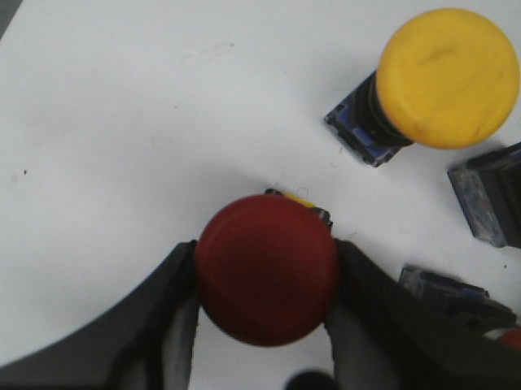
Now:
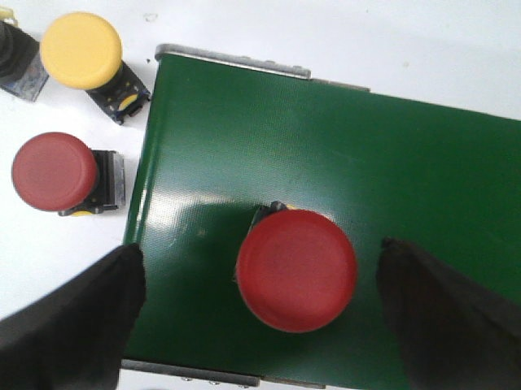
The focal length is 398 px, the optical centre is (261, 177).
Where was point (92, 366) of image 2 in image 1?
on the gripper
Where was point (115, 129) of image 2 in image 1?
[466, 240]
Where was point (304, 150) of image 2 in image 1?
out of view
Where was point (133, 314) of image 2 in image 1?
on the gripper
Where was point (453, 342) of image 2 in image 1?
on the gripper
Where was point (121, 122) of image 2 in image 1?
[491, 240]
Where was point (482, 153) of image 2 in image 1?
out of view
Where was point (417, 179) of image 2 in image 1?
out of view
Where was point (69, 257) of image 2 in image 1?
out of view
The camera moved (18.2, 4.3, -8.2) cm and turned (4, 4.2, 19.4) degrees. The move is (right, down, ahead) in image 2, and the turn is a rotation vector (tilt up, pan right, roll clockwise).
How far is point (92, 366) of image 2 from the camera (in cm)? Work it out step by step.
Match in image 1: it moves with the camera, so can't triangulate
Depth ≈ 8.6 cm
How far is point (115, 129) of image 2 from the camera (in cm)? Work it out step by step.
Match in image 1: (466, 240)
Lens distortion: small
Corrected for the turn = (466, 240) rotated by (-4, -4.2, -19.4) degrees = (446, 200)
Disparity in x = 446 − 115 = 331 px
Pixels from centre = 446 − 261 = 185 px
Depth = (focal length × move right − pixels from centre × move ahead) ÷ disparity = (398 × 18.2 − 185 × (-8.2)) ÷ 331 = (7243.6 − (-1517)) ÷ 331 = 8760.6 ÷ 331 = 26.5 cm
